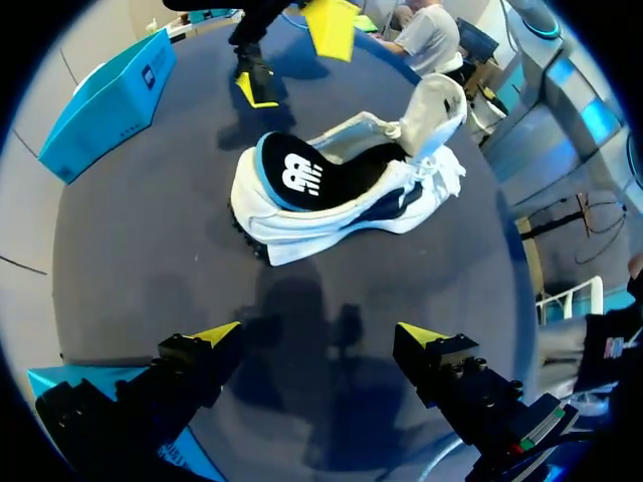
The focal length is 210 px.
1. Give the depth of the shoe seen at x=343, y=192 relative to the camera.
0.183 m
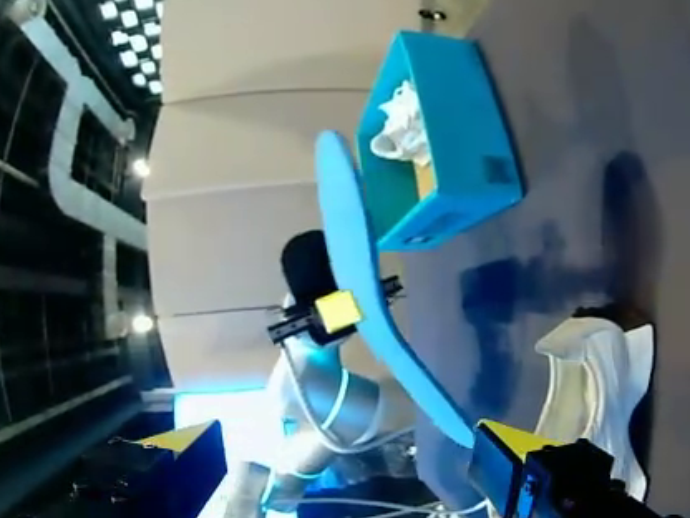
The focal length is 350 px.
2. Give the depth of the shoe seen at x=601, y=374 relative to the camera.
0.232 m
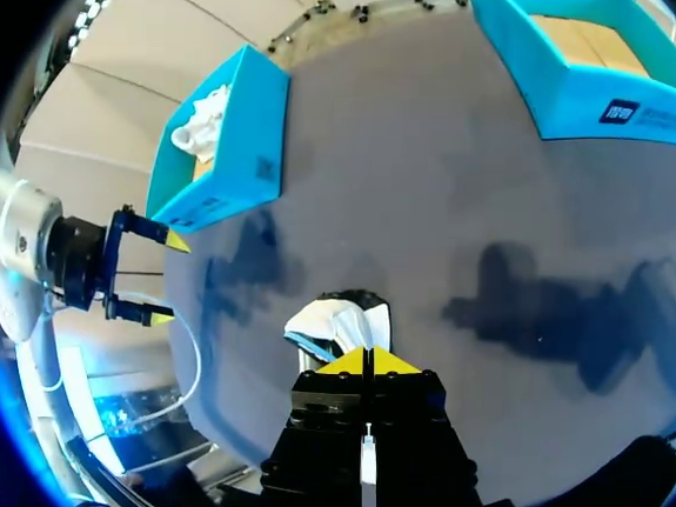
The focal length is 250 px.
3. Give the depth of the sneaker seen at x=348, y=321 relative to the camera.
0.245 m
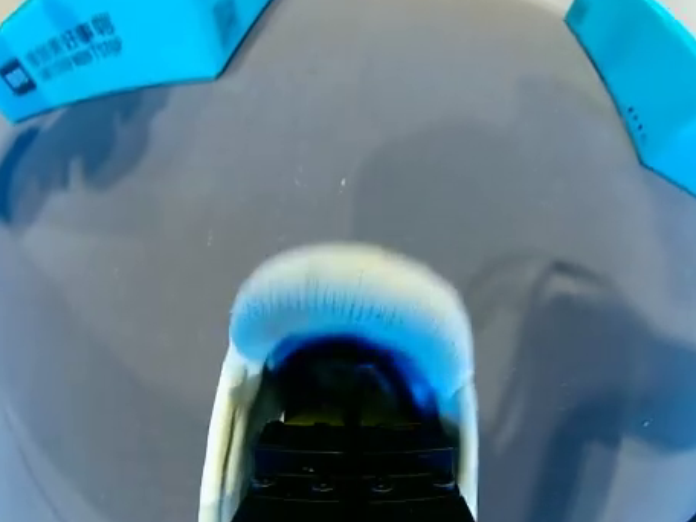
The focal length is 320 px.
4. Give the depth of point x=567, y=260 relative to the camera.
0.178 m
